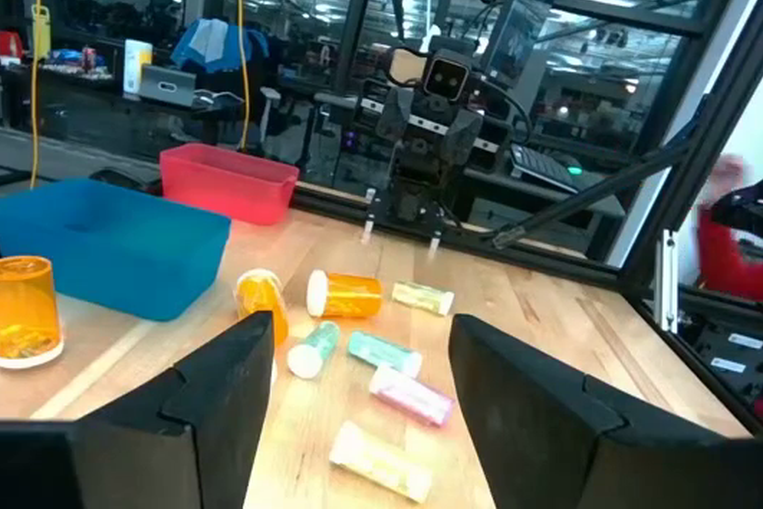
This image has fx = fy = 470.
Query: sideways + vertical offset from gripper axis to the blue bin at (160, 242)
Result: Left by 188 mm; down by 104 mm
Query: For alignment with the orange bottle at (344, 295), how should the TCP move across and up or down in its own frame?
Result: Right by 11 mm; down by 139 mm
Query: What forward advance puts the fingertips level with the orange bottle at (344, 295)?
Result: 323 mm
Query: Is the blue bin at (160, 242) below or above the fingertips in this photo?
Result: Above
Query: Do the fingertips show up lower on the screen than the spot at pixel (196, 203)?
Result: Yes
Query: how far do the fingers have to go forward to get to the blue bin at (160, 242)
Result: 383 mm
